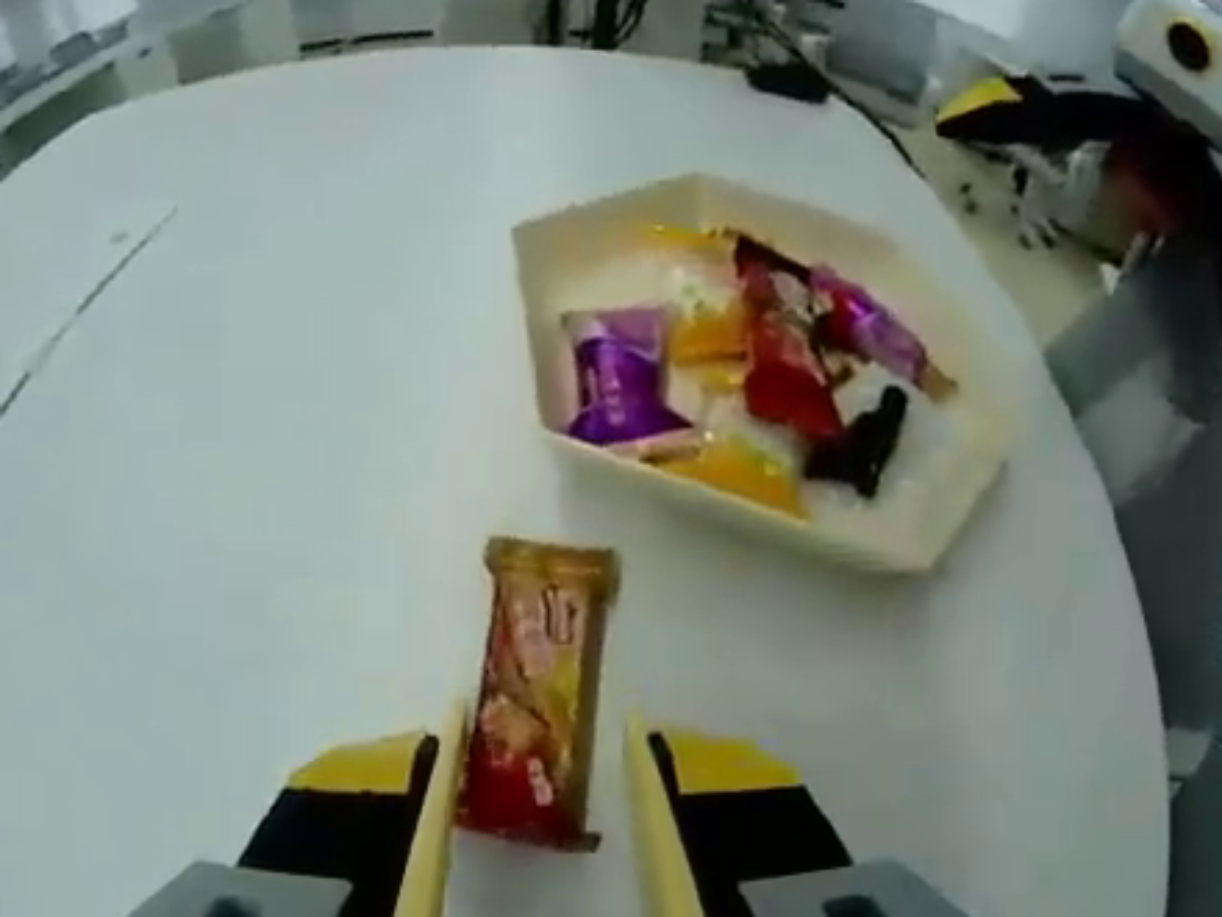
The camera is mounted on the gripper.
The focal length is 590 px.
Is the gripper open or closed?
It is open.
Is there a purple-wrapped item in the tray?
Yes, there is.
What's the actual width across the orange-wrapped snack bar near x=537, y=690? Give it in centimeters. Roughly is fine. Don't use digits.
Three centimetres.
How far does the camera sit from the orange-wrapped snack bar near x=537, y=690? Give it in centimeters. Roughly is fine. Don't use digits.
Fourteen centimetres.
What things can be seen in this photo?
A white table, a cream tray of colourful wrapped snacks, a red and gold wrapped snack on the table, yellow and black gripper fingers, and some cables and equipment in the background.
